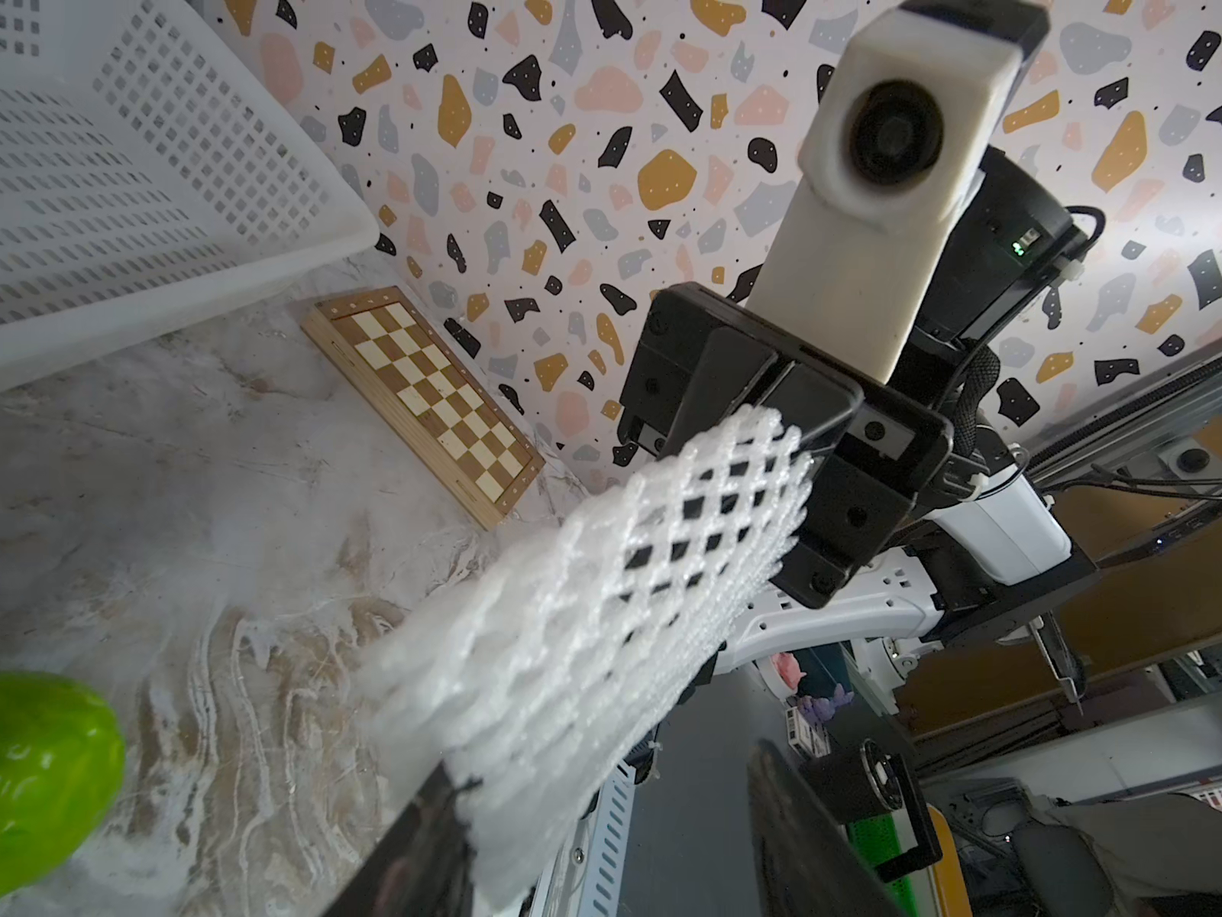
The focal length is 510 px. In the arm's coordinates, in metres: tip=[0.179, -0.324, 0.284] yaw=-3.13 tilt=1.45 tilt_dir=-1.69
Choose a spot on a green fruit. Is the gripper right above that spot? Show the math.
Green fruit: pixel (12, 714)
Going straight down, the gripper lands at: (618, 768)
Offset right in the image ≈ -0.094 m
Offset up in the image ≈ 0.052 m
Image right, in the arm's axes = (cos(yaw), sin(yaw)) = (cos(-3.13), sin(-3.13)) = (-1.000, -0.012)
Image up, in the arm's axes = (-sin(yaw), cos(yaw)) = (0.012, -1.000)
Move = offset right × image right + offset up × image up = -0.094 × (-1.000, -0.012) + 0.052 × (0.012, -1.000) = (0.095, -0.051) m
Target = tip + move = (0.179, -0.324) + (0.095, -0.051) = (0.274, -0.375) m
Length of the move = √(0.095² + (-0.051)²) = 0.108 m
Lined up (within 0.02 m)? 0.108 ≥ 0.02, so no
